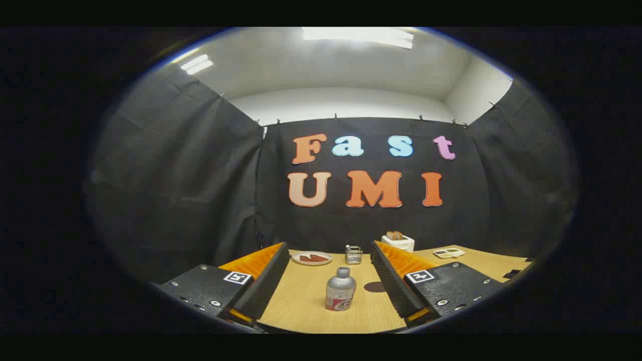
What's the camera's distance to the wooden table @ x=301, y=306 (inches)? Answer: 12.9
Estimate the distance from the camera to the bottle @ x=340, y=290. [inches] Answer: 11.6
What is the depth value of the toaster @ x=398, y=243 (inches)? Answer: 25.4
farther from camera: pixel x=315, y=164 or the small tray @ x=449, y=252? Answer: pixel x=315, y=164
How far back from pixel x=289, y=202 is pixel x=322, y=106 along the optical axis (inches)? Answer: 12.0
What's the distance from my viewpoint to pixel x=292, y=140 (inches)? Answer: 48.4
